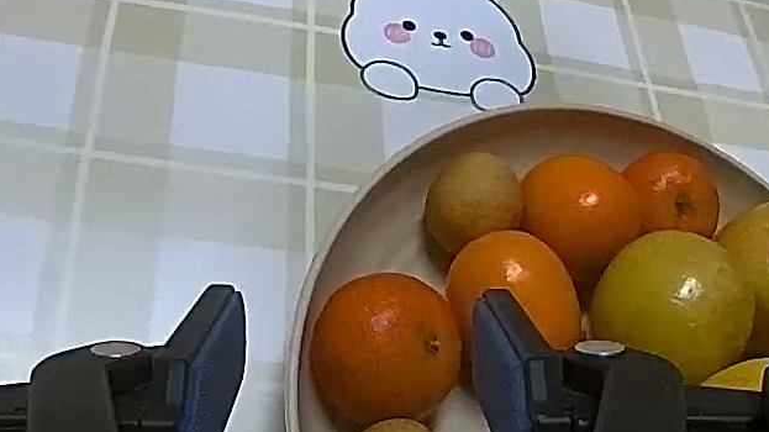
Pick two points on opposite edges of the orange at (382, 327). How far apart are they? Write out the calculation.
Physical size ≈ 3.5 cm
Edge pixels: (376, 273), (392, 417)
Size in the image = sqrt((392 - 376)^2 + (417 - 273)^2) = 145 px
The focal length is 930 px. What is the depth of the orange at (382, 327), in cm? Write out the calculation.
Depth = focal length * physical size / size in the image = 930 * 3.5 / 145 = 22.4 cm
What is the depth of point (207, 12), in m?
0.306
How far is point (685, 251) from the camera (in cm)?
23.0
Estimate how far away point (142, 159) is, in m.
0.266
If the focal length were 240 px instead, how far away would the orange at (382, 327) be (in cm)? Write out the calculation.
Depth = focal length * physical size / size in the image = 240 * 3.5 / 145 = 5.8 cm
